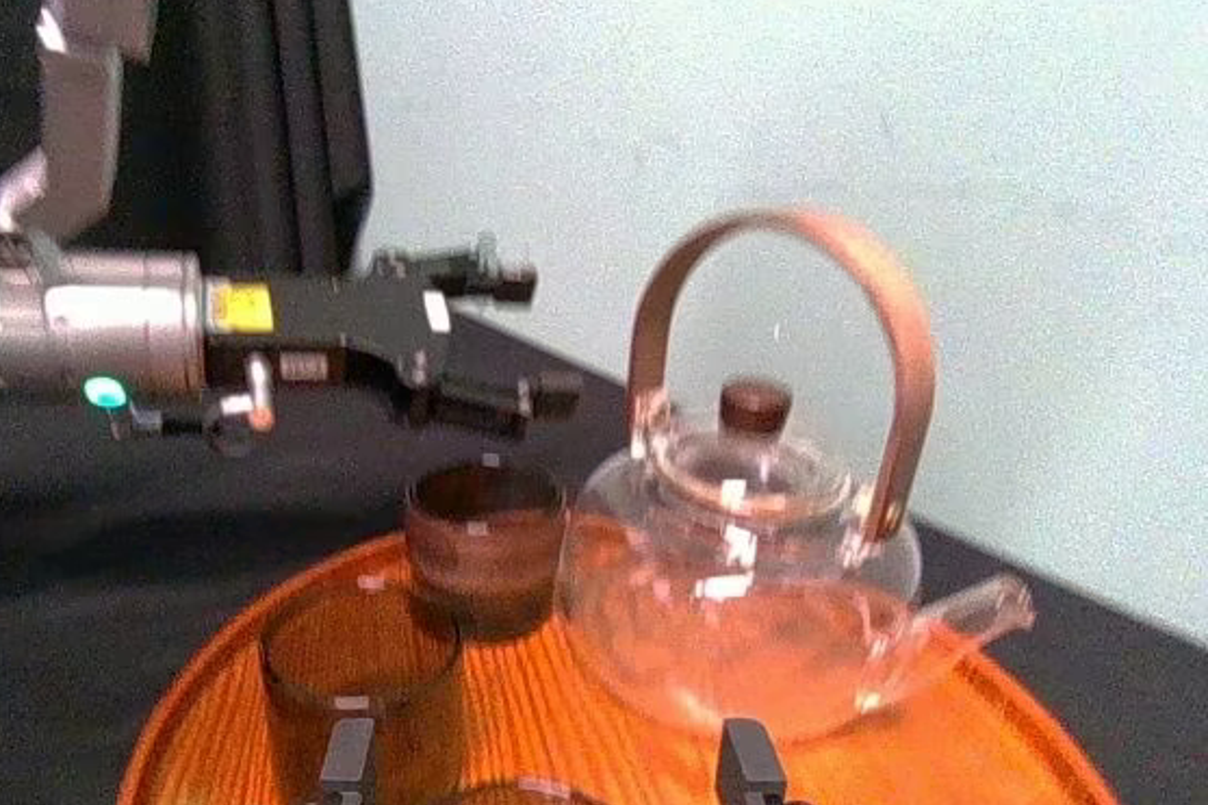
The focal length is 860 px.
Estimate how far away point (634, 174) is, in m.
0.65
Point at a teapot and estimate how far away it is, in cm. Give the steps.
Pixel: (738, 578)
Endpoints: (668, 255), (839, 726)
Size in pixels = √((839 - 668)² + (726 - 255)²) = 501 px
Physical size ≈ 19.3 cm
Distance = focal length · physical size / size in pixels = 860 · 19.3 / 501 = 33.1 cm
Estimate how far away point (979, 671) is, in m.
0.34
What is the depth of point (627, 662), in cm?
33.1
